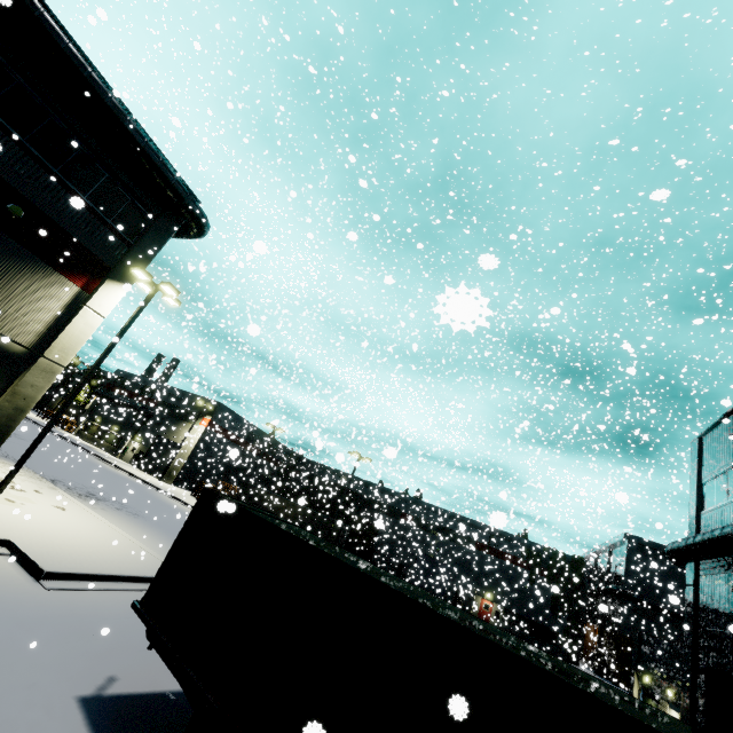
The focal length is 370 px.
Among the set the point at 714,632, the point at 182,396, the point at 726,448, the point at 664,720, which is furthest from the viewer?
the point at 182,396

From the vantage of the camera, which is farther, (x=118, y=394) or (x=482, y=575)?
(x=118, y=394)

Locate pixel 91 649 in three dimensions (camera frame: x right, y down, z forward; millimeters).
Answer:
(-5540, 5701, 7371)

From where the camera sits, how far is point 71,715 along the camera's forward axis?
221 inches

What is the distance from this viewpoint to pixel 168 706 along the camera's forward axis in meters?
6.77

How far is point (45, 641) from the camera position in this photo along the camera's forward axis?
702 cm

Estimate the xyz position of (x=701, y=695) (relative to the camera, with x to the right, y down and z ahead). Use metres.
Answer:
(13.65, 13.42, 14.94)

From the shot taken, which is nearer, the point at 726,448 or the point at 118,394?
the point at 726,448

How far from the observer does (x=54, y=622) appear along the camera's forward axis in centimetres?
775

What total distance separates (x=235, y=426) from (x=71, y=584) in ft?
138

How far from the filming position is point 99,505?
19.4 meters

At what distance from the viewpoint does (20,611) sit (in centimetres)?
761

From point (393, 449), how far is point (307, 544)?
7.06 feet

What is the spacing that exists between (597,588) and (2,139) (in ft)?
224

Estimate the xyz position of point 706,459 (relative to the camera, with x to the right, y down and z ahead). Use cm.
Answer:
(1750, 481, 1889)

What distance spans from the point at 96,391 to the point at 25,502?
159ft

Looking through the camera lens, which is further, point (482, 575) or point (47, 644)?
point (482, 575)

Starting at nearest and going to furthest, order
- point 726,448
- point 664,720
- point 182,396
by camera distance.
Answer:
point 664,720 < point 726,448 < point 182,396

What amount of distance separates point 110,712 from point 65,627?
110 inches

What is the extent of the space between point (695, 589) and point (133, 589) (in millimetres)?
23174

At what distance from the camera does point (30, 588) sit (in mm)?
8641

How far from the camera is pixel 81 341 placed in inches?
602

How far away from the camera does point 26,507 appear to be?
43.2 ft
